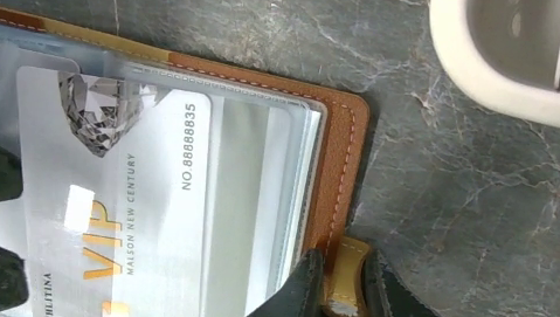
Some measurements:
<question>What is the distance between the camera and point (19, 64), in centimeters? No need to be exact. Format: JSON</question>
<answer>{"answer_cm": 16}</answer>
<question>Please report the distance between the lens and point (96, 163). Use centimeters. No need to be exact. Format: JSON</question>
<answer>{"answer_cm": 16}</answer>
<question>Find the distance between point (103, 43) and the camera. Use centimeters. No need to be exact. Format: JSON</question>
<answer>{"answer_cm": 16}</answer>
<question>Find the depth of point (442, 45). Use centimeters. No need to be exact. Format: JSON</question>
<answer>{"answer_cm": 8}</answer>
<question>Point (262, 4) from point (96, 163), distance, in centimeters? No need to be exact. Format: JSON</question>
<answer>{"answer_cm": 7}</answer>
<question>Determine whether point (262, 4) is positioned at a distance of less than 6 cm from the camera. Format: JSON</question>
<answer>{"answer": false}</answer>
